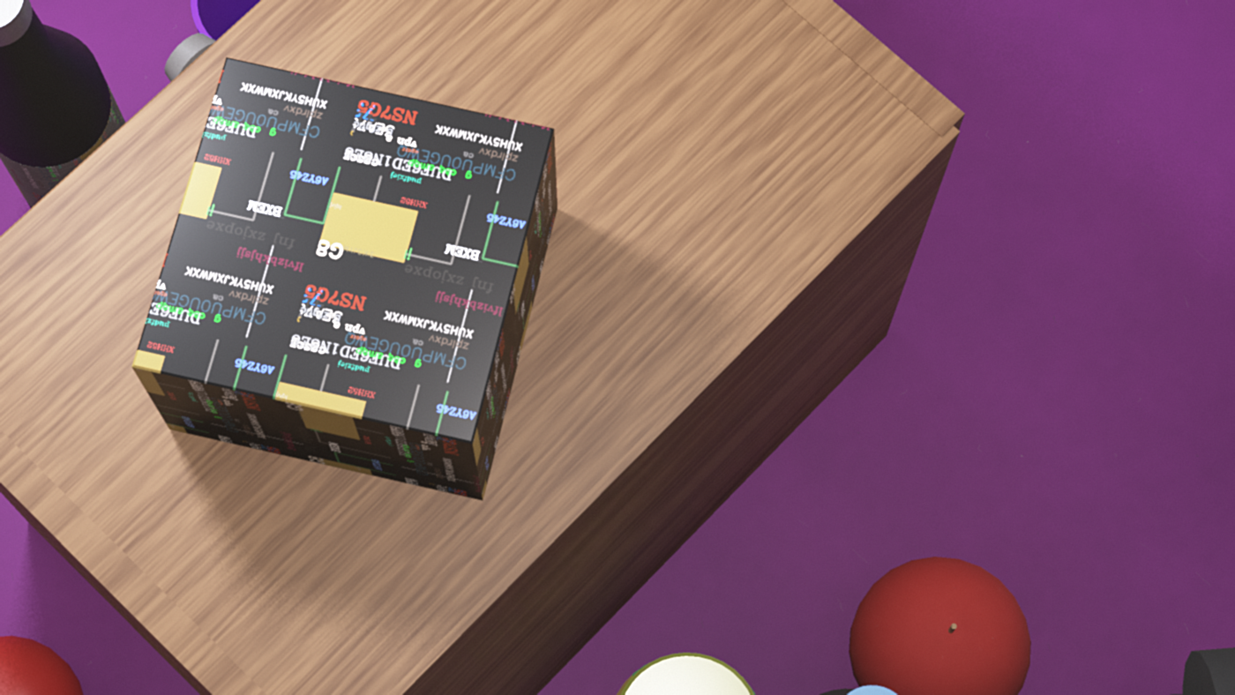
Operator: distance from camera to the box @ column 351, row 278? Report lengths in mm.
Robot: 879 millimetres
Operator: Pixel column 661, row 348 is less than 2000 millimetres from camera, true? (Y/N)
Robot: Y
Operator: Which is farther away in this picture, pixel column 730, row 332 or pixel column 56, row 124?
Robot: pixel column 56, row 124
